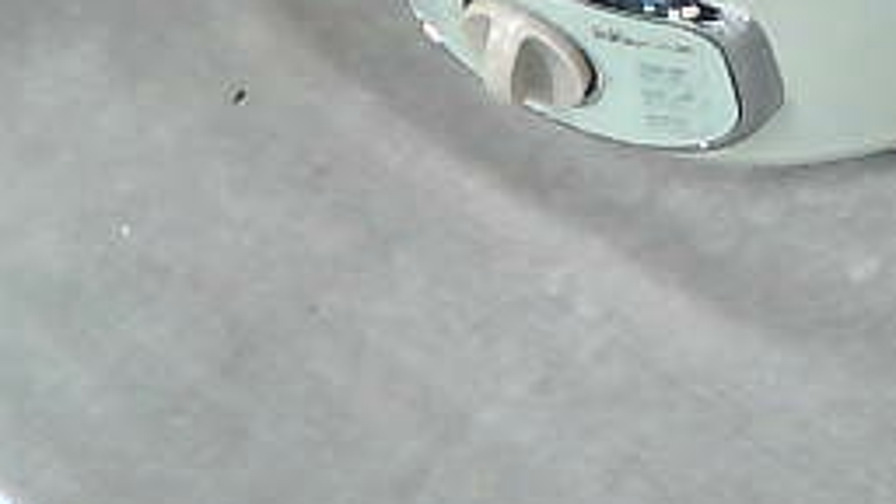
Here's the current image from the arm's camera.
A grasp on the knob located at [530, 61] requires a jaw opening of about 38mm.
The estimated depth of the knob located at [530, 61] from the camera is 411mm.
